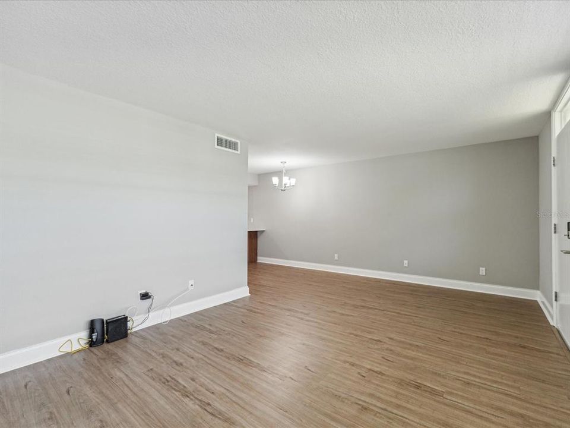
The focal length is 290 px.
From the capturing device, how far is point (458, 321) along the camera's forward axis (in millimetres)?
3434

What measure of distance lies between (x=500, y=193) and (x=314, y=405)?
4597 mm

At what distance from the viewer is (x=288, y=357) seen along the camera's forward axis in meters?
2.55

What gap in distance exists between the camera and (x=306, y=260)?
6.98m

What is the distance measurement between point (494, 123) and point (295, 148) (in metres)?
2.88

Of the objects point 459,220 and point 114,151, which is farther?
point 459,220

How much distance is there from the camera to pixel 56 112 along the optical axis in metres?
2.64

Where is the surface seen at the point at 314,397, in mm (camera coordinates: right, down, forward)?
(201, 1256, 1976)

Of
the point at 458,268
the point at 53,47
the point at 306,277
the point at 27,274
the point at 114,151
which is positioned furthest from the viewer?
the point at 306,277

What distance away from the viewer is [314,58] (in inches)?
88.0

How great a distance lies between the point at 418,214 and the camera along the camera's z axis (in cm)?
543

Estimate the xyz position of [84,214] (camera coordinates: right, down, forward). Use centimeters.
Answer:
(-195, 1, 281)

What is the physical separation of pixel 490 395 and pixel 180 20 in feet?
10.6

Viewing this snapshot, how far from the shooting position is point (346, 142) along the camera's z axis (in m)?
4.71

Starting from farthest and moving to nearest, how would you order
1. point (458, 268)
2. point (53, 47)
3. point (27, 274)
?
point (458, 268), point (27, 274), point (53, 47)

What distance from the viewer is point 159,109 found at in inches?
130

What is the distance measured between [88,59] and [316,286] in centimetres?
439

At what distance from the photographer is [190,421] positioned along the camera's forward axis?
1.75m

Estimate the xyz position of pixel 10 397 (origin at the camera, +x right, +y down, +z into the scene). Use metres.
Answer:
(-1.88, 1.26, 1.98)

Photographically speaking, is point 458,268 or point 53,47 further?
point 458,268

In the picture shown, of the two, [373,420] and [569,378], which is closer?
[373,420]

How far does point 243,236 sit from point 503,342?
3.41 meters

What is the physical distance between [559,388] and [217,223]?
3758 millimetres
